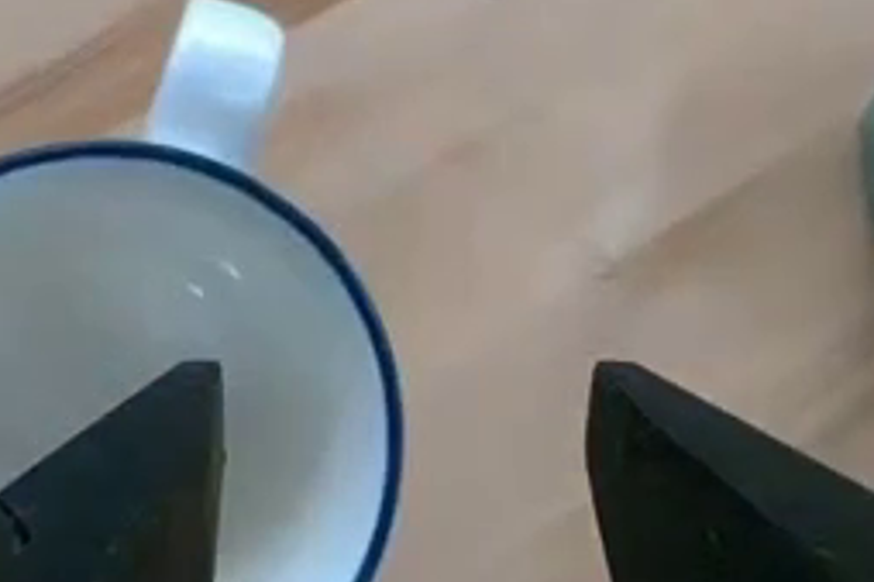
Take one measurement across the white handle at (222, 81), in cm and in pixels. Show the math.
Actual size ~ 1.7 cm
Opposite edges: (167, 63), (274, 99)
Size in the image = sqrt((274 - 167)**2 + (99 - 63)**2) = 113 px
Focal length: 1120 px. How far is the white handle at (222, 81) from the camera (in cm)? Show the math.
Distance = focal length * actual size / size in the image = 1120 * 1.7 / 113 = 16.8 cm
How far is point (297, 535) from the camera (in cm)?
15.4
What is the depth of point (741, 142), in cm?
28.2
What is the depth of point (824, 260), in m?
0.285
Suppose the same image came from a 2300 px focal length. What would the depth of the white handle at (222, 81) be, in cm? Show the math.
Distance = focal length * actual size / size in the image = 2300 * 1.7 / 113 = 34.6 cm
